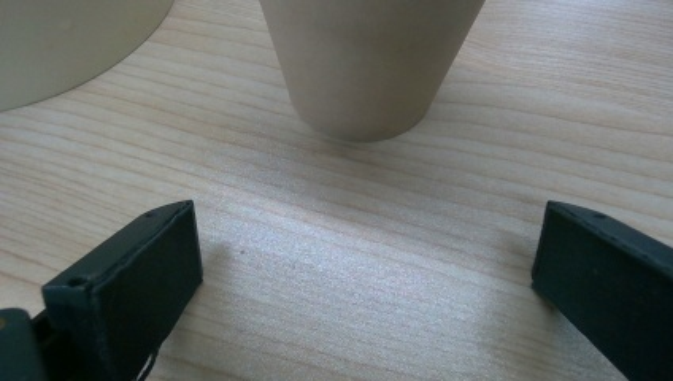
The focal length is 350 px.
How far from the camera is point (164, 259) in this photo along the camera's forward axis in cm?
6.9

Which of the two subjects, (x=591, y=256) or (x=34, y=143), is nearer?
(x=591, y=256)

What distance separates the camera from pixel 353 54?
3.11 inches

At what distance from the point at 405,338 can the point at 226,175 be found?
0.07 metres

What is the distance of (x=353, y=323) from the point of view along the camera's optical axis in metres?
0.09

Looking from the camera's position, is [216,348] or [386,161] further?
[386,161]

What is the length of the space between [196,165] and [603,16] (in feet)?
0.58

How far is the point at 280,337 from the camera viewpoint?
0.300 ft

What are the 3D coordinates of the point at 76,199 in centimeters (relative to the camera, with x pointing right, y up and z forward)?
(-8.2, -0.3, 10.9)

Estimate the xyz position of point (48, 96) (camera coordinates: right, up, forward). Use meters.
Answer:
(-0.106, 0.035, 0.126)

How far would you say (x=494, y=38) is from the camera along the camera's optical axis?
0.458ft

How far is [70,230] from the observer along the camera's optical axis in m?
0.10

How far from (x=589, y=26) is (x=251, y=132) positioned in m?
0.15

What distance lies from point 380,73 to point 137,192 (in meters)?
0.08

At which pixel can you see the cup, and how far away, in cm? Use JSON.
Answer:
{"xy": [369, 65], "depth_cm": 8.2}

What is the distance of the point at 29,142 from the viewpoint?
119 millimetres

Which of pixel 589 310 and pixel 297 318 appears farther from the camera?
pixel 297 318

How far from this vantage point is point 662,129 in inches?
4.73
